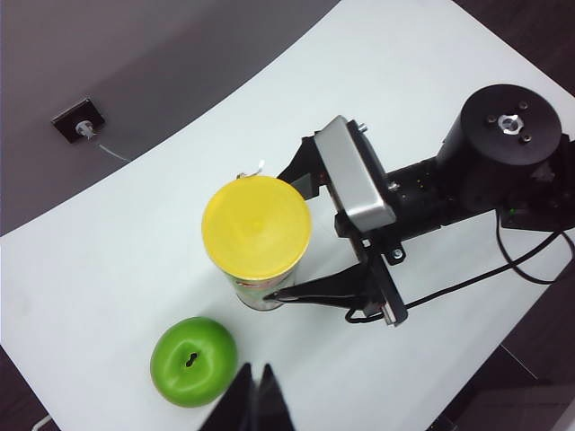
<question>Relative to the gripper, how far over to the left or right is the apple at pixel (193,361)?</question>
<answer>85 millimetres left</answer>
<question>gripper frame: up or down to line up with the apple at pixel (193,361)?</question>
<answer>down</answer>
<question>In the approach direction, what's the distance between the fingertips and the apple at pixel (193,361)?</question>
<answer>~196 millimetres</answer>
